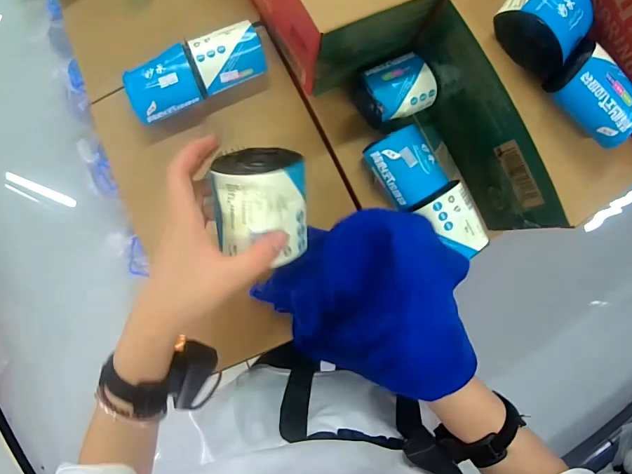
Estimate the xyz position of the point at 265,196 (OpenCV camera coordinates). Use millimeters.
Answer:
(-37, -30, 318)

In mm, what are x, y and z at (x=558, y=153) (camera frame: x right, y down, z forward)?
(236, -76, 365)

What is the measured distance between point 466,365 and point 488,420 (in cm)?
6.6

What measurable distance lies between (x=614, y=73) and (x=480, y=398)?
30.7 centimetres

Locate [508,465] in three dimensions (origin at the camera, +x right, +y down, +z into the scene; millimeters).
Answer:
(172, 206, 319)

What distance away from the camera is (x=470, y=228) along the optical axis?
0.472m

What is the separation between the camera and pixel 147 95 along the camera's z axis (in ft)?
1.483

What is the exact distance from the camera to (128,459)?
1.033 ft

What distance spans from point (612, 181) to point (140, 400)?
0.494 m

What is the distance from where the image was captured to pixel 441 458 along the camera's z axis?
352 mm

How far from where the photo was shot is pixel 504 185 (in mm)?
458

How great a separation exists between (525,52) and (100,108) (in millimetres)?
510

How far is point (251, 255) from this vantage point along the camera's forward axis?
316mm

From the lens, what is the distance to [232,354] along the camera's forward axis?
1.681 ft

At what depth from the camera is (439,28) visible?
16.39 inches

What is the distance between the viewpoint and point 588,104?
320 mm

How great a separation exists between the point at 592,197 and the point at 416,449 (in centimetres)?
29.5

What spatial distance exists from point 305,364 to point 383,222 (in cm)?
27.5
